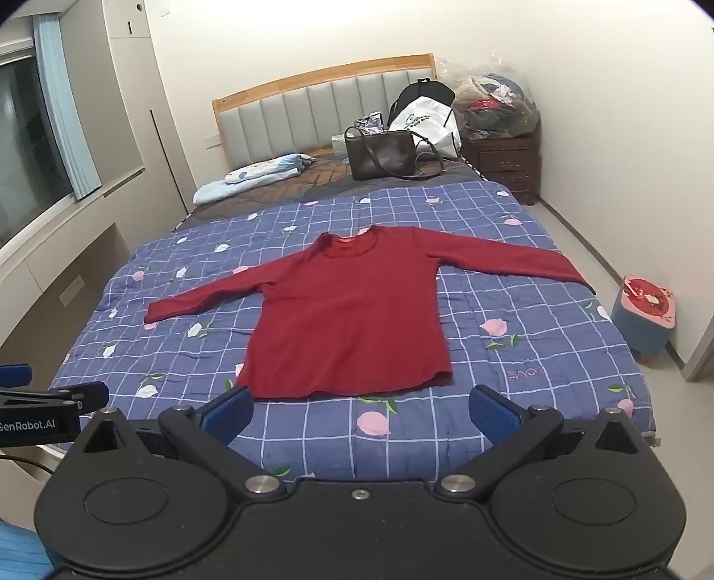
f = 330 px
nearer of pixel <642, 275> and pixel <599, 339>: pixel <599, 339>
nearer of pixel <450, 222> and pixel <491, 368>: pixel <491, 368>
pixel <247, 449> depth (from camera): 47.4 cm
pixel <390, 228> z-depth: 88.8 cm
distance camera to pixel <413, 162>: 134.9 cm
